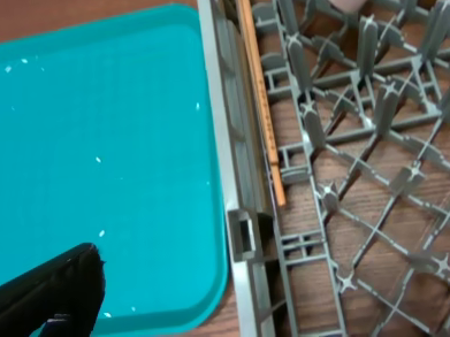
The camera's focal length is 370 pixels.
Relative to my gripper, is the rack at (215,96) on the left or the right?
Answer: Confirmed: left.
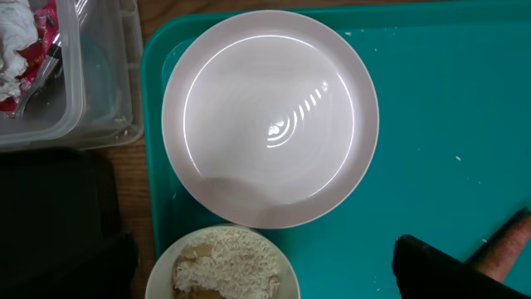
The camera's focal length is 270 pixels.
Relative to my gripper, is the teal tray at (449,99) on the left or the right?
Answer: Confirmed: right.
